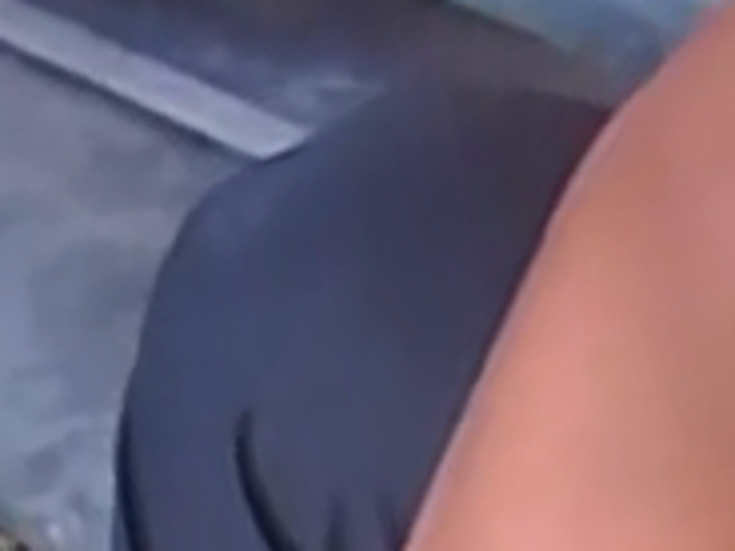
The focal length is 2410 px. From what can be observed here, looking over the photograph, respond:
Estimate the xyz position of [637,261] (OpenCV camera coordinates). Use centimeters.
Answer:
(3.6, -0.2, 33.7)

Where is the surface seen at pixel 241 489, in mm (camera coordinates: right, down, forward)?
(-22, 37, 422)

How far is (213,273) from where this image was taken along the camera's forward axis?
1.419 feet

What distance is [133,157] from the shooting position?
1.081 metres

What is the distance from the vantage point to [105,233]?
103.8 cm

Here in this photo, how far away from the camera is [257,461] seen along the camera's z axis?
16.43 inches

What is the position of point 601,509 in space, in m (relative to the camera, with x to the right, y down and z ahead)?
(0.029, 0.030, 0.312)

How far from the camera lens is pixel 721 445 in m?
0.313

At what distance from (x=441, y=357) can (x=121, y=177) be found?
65.5 centimetres

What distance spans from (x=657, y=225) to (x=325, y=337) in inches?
3.78

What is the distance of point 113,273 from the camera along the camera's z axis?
3.360 ft

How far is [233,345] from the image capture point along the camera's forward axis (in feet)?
1.377

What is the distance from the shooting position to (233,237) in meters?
0.436

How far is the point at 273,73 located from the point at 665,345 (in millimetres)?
618

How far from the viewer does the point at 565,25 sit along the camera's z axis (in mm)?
659
